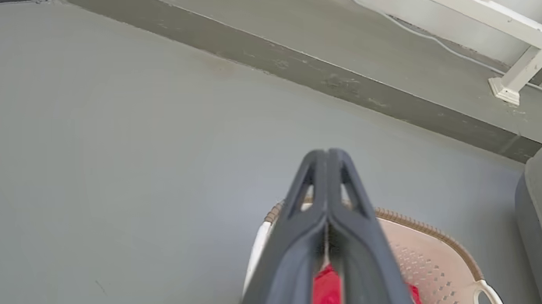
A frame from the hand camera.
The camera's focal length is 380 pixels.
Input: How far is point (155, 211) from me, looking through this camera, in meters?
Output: About 0.531 meters from the camera.
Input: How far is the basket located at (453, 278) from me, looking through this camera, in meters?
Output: About 0.462 meters from the camera.
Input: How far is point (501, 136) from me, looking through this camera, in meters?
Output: About 0.797 meters from the camera.
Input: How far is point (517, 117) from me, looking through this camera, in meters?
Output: About 0.829 meters from the camera.
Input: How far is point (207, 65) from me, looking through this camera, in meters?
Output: About 0.740 meters from the camera.
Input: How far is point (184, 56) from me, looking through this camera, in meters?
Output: About 0.737 meters from the camera.
